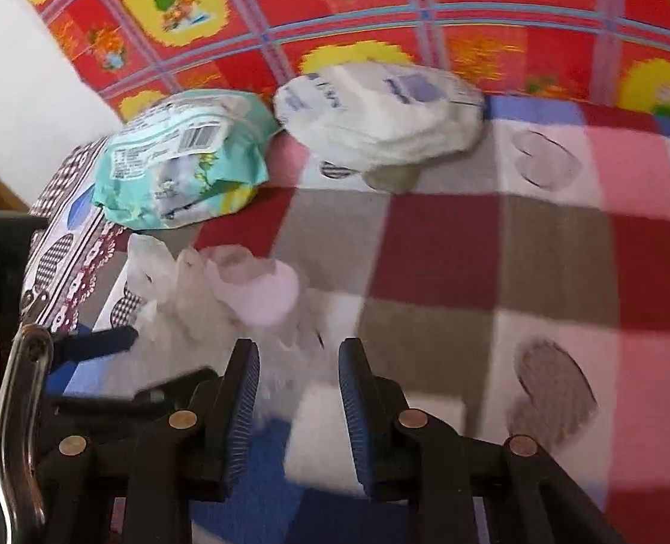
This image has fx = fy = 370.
Operator: For this image, determine the depth of the spot at (14, 253). I need it in cm. Return JSON.
Robot: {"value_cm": 9.2}
Operator: What's the camera's distance to the spot at (298, 479) (cm)? Return JSON.
Robot: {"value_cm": 15.8}
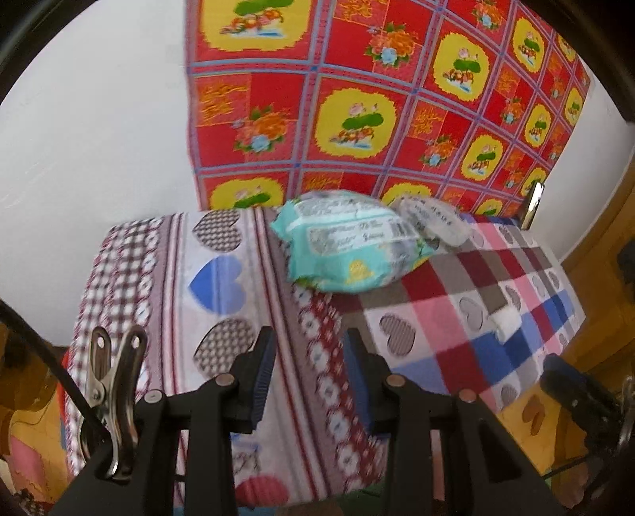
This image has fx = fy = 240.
Operator: For this image, determine the depth of the spot at (260, 203). I need it in cm. Return JSON.
Robot: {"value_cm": 37.6}
Operator: What's the camera's distance to the spot at (267, 245) (cm)? Return JSON.
Robot: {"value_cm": 33.5}
